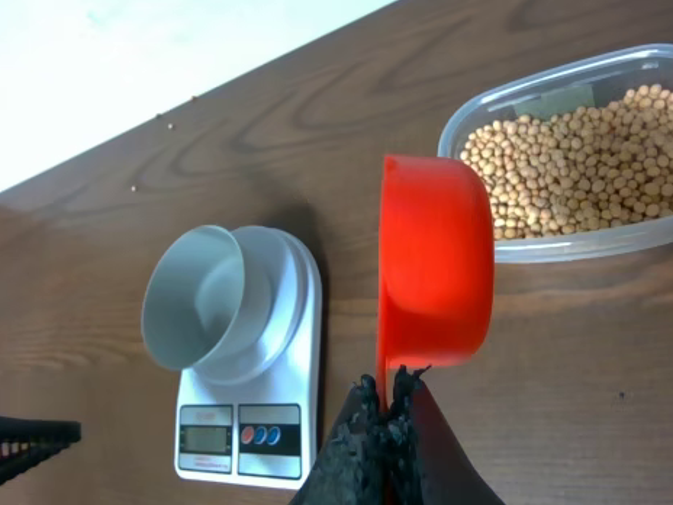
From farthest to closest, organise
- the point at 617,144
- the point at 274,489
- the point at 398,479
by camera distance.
the point at 274,489, the point at 617,144, the point at 398,479

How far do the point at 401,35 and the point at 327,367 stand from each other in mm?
330

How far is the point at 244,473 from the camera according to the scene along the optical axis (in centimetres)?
38.5

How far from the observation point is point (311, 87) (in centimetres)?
52.0

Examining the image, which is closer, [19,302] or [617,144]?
[617,144]

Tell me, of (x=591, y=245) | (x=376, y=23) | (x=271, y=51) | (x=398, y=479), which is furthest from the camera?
(x=271, y=51)

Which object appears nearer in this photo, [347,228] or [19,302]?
[347,228]

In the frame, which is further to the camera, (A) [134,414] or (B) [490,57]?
(A) [134,414]

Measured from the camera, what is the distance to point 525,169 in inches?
11.43

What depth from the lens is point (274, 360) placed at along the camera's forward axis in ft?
1.269

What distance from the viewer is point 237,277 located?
0.425 metres

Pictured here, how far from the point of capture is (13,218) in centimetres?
87.0

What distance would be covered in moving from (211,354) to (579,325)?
25.5cm

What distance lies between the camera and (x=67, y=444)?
332mm

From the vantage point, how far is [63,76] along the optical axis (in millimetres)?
628

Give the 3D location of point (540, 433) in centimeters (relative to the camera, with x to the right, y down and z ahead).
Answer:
(12.7, 11.3, 28.3)

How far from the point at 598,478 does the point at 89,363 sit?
1.820 feet

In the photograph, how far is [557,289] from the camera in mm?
304

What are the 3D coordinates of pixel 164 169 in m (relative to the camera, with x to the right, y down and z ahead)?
(-0.223, -0.109, 0.636)

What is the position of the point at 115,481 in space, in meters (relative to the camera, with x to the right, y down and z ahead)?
(-0.223, 0.232, 0.494)

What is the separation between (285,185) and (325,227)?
82 mm

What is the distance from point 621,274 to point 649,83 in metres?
0.117

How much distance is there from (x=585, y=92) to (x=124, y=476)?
1.749ft
